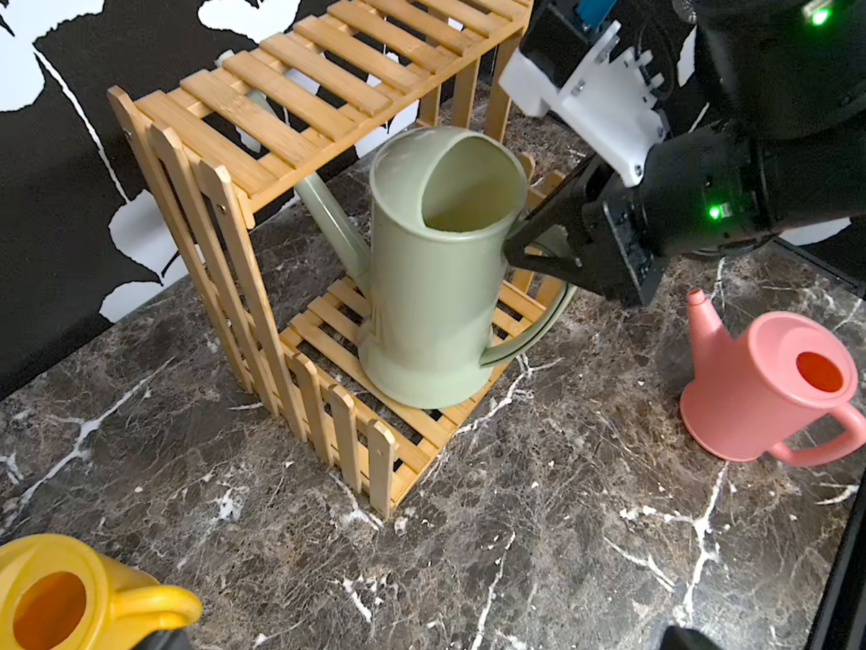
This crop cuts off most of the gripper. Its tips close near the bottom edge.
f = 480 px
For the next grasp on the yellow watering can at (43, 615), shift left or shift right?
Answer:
left
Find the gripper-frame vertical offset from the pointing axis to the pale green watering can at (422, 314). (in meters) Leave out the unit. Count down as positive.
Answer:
0.043
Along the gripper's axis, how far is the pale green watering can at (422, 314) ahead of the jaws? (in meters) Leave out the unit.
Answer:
0.293
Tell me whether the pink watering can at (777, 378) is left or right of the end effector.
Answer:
right
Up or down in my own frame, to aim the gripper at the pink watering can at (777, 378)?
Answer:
down
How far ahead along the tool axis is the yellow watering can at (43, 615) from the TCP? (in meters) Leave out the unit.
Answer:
0.145
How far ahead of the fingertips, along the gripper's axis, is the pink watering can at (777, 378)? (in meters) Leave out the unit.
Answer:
0.306
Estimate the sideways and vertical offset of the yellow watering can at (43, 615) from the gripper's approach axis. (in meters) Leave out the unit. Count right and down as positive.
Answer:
(-0.238, 0.176)
